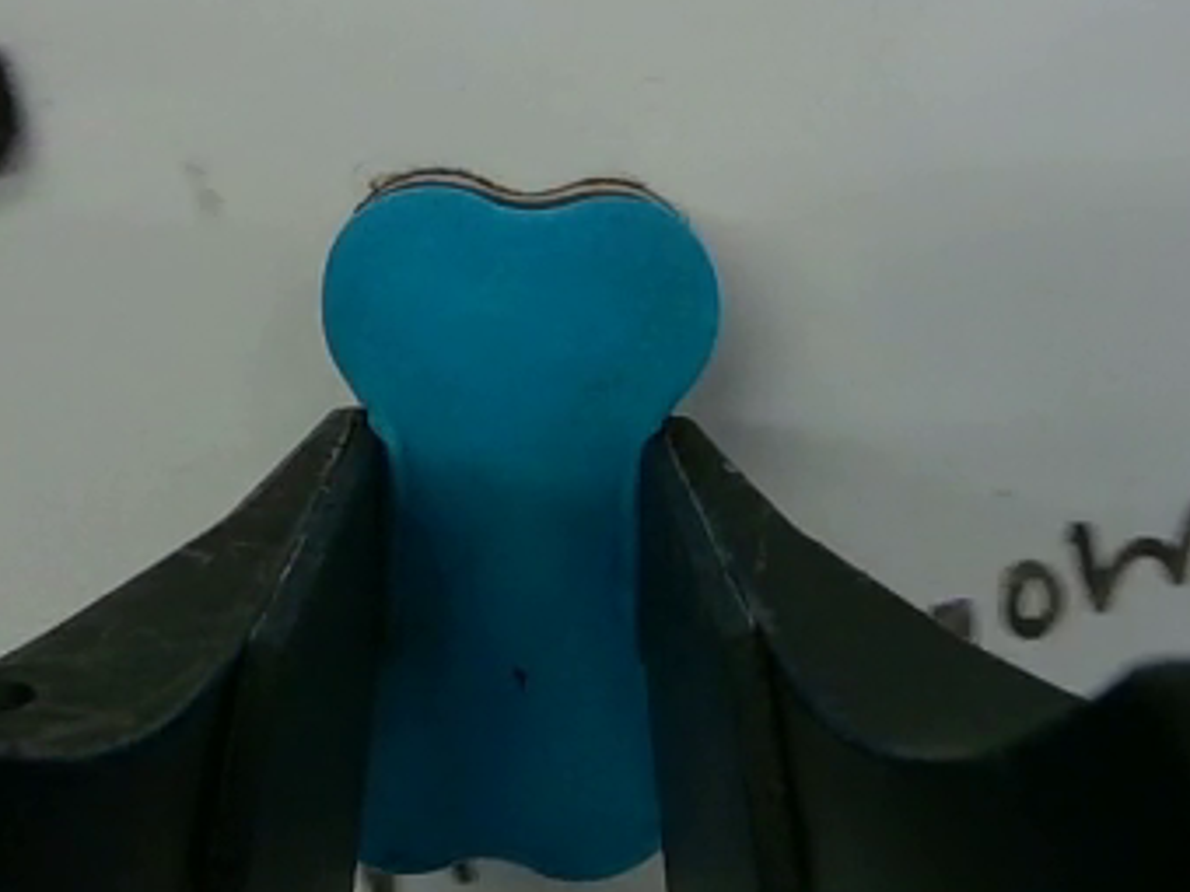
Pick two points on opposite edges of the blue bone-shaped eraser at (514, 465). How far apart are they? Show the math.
Actual span ≈ 6.6 cm
Edges: (498, 856), (525, 199)
Span in pixels = sqrt((525 - 498)^2 + (856 - 199)^2) = 658 px
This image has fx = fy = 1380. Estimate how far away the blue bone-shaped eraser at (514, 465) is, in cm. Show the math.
Depth = focal length * actual span / span in pixels = 1380 * 6.6 / 658 = 13.8 cm
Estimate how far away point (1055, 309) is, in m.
0.156
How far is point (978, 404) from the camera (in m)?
0.159
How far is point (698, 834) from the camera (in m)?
0.091
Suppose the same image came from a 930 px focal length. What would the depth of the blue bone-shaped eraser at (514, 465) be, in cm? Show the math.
Depth = focal length * actual span / span in pixels = 930 * 6.6 / 658 = 9.3 cm
